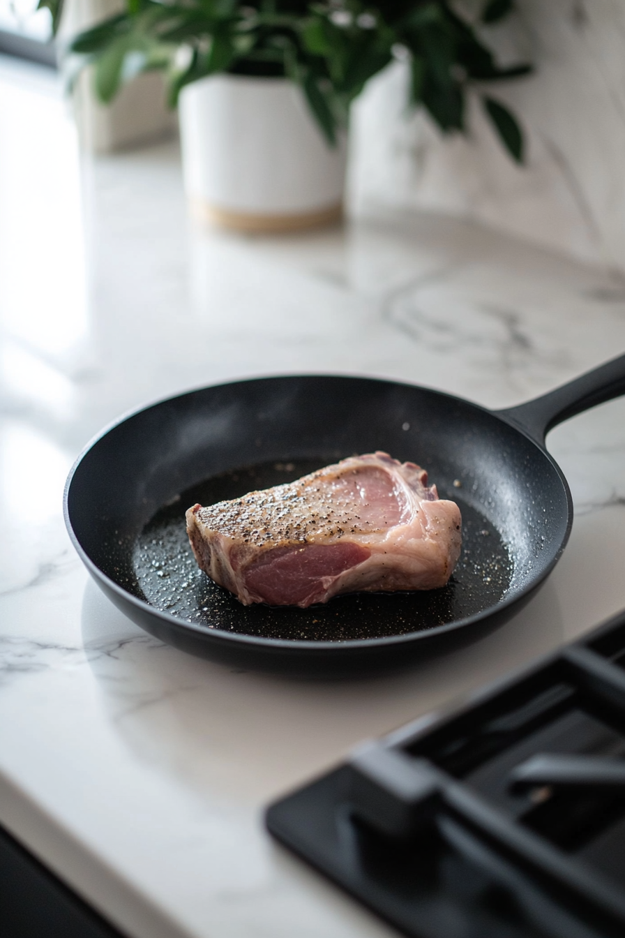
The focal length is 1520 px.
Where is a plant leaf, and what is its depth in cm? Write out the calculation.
Location: (319, 108)
Endpoints: (305, 74), (335, 145)
Size in the image = √((335 - 305)² + (145 - 74)²) = 77 px
Real size ≈ 6.1 cm
Distance from the camera = focal length × real size / size in the image = 1520 × 6.1 / 77 = 120.4 cm
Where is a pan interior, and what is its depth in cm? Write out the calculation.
Location: (316, 622)
Endpoints: (133, 560), (507, 588)
Size in the image = √((507 - 133)² + (588 - 560)²) = 375 px
Real size ≈ 21.6 cm
Distance from the camera = focal length × real size / size in the image = 1520 × 21.6 / 375 = 87.6 cm
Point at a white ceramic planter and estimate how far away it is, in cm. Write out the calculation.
Location: (257, 154)
Endpoints: (182, 92), (335, 218)
Size in the image = √((335 - 182)² + (218 - 92)²) = 198 px
Real size ≈ 16.7 cm
Distance from the camera = focal length × real size / size in the image = 1520 × 16.7 / 198 = 128.2 cm
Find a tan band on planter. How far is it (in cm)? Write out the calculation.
Location: (264, 220)
Endpoints: (193, 214), (337, 220)
Size in the image = √((337 - 193)² + (220 - 214)²) = 144 px
Real size ≈ 12.5 cm
Distance from the camera = focal length × real size / size in the image = 1520 × 12.5 / 144 = 131.9 cm
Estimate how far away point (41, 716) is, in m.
0.816
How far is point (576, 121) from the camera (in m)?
1.230
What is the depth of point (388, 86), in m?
1.358
